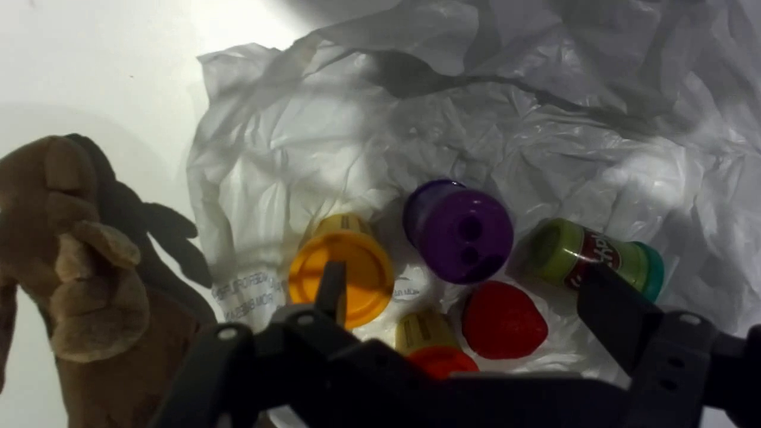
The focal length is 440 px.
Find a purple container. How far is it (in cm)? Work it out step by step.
Location: (467, 234)
Edge pixels: (422, 256), (496, 200)
Span in pixels = √((496 − 422)² + (256 − 200)²) = 93 px
True span ≈ 4.3 cm
Depth = focal length × true span ÷ span in pixels = 440 × 4.3 ÷ 93 = 20.3 cm
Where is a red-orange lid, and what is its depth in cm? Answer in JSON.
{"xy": [444, 362], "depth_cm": 23.0}
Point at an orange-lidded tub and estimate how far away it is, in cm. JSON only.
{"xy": [371, 261], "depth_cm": 21.0}
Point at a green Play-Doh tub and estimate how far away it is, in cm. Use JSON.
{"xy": [550, 247], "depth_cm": 24.2}
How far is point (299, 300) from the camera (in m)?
0.209
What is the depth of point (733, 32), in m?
0.206
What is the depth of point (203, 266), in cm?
26.4
